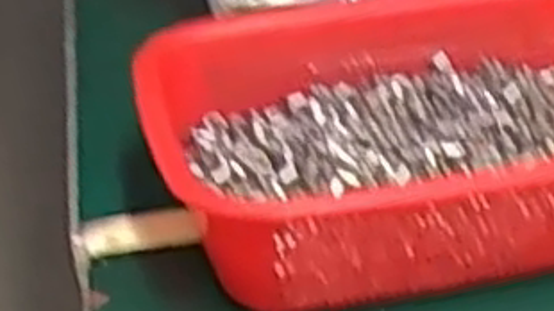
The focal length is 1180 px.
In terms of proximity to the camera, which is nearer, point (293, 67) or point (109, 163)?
point (293, 67)

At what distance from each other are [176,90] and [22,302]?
6.248 ft

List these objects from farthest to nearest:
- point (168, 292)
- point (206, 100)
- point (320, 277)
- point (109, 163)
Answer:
point (109, 163) > point (206, 100) > point (168, 292) > point (320, 277)

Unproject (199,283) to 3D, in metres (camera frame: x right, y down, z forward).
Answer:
(-0.038, 0.064, 0.592)

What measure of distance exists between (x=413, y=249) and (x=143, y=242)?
157 millimetres

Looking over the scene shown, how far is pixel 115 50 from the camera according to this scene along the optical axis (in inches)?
47.15

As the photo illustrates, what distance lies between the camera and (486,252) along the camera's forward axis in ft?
1.766

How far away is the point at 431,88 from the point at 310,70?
69 millimetres

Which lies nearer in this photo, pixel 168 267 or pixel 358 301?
pixel 358 301

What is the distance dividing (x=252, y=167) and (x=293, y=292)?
0.257ft

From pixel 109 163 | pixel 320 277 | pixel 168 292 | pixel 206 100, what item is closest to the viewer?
pixel 320 277

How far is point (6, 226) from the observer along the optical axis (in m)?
2.374

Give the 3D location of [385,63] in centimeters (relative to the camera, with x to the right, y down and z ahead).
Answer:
(6.3, -5.4, 68.8)

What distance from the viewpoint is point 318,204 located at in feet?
1.622

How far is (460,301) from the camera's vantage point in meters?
0.549

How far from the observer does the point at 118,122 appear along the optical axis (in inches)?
49.14

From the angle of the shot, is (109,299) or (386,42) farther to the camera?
(386,42)

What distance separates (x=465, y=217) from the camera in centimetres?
51.9

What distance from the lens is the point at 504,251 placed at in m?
0.540

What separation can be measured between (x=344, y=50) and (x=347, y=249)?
0.177m

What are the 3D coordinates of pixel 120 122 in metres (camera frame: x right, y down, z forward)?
(-0.161, -0.034, 1.248)

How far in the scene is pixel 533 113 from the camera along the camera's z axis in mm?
644

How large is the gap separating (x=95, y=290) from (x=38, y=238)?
1835 millimetres
